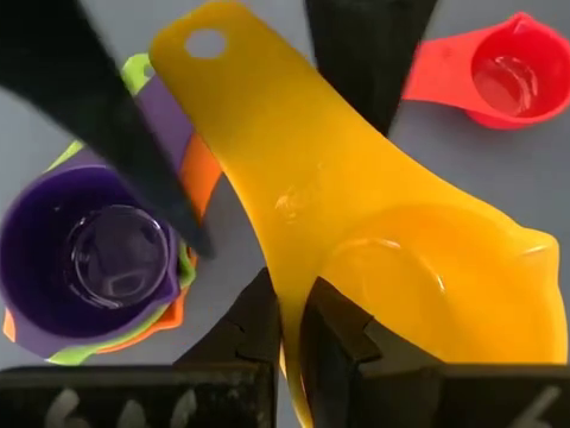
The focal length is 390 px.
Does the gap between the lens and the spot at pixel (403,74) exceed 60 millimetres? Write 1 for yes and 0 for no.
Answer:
1
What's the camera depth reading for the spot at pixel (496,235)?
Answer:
about 97 millimetres
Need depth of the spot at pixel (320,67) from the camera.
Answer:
about 101 millimetres
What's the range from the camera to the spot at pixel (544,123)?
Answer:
about 263 millimetres
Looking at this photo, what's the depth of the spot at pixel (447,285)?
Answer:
about 116 millimetres
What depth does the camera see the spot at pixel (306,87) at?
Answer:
about 93 millimetres
